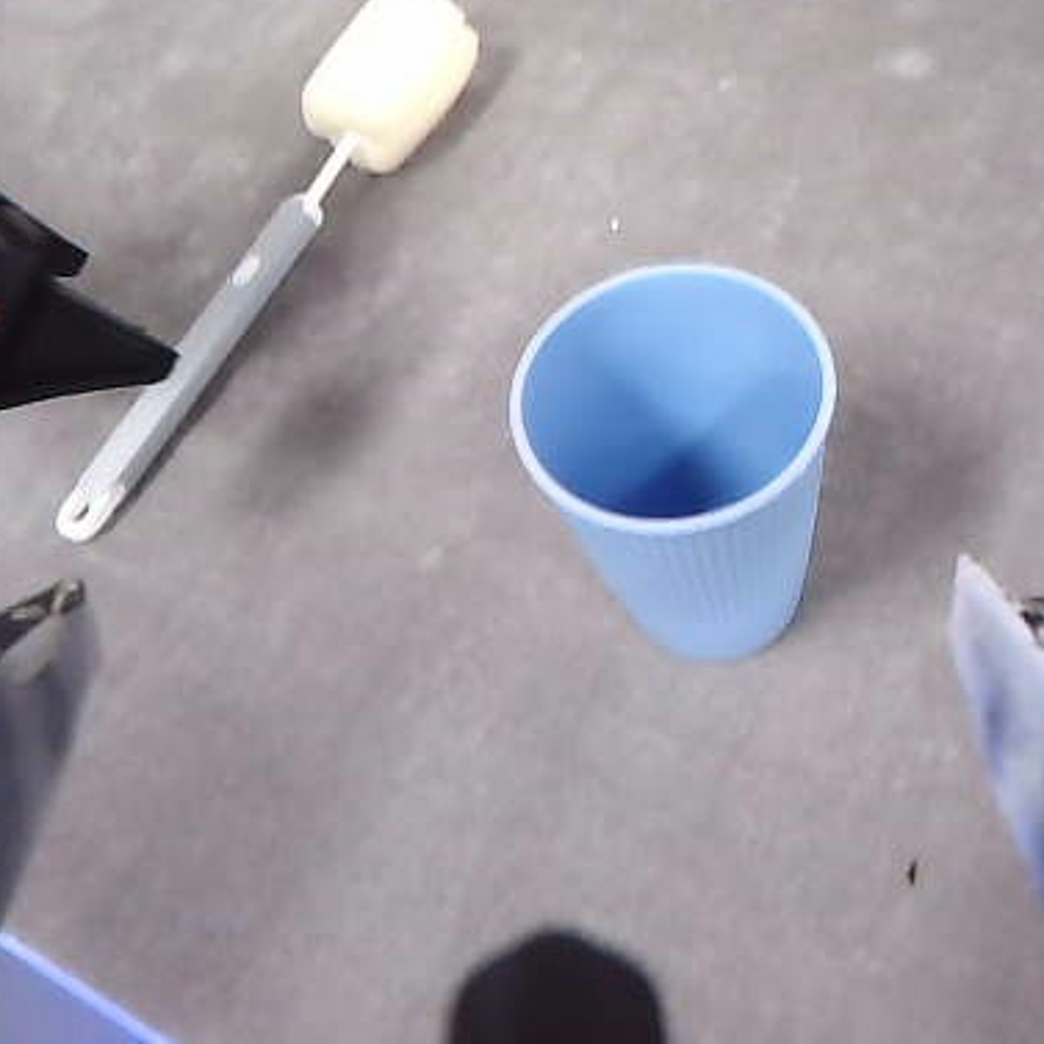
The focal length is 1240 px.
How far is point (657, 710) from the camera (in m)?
0.372
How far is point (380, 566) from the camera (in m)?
0.422
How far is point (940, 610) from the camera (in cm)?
37.0
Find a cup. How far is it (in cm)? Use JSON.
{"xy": [671, 400], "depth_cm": 36.2}
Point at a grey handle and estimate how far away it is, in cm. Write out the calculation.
Location: (117, 469)
Edges: (69, 535), (309, 200)
Apparent size = √((309 - 69)² + (535 - 200)²) = 412 px
Actual size ≈ 16.1 cm
Depth = focal length × actual size / apparent size = 1240 × 16.1 / 412 = 48.5 cm
